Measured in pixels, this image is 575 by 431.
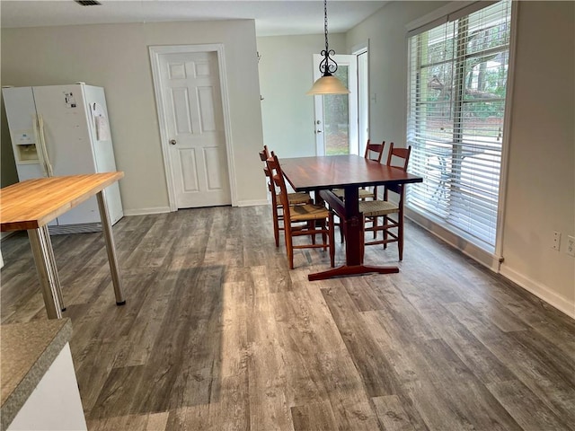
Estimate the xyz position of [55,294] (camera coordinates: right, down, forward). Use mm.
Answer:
(-1061, 359, 1865)

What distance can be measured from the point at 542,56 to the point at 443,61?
125 cm

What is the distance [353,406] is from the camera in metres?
1.74

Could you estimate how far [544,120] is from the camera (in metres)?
2.42

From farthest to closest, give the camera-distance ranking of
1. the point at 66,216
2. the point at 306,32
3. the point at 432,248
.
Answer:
the point at 306,32 → the point at 66,216 → the point at 432,248

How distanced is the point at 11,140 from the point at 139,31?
1.89 m

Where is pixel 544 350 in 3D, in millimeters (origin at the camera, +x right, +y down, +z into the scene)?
(1288, 677, 2043)

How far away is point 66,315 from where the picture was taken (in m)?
2.69

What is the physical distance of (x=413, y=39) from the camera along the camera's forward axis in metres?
4.04

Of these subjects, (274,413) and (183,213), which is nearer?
(274,413)

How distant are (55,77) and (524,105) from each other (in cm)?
485

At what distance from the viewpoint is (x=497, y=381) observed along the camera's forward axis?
6.06 feet

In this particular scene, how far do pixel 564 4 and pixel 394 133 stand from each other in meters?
2.51

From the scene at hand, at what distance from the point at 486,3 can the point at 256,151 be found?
308cm

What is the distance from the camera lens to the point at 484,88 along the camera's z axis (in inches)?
119

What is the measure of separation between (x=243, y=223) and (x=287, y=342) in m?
2.53

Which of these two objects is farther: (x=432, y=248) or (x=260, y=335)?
(x=432, y=248)

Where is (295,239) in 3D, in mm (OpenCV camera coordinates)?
(75, 233, 3994)

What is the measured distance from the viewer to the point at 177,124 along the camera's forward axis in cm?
515

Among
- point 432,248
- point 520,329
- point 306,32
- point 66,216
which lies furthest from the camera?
point 306,32

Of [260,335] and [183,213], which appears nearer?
[260,335]

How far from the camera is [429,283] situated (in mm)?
2859

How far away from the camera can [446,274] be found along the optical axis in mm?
2994
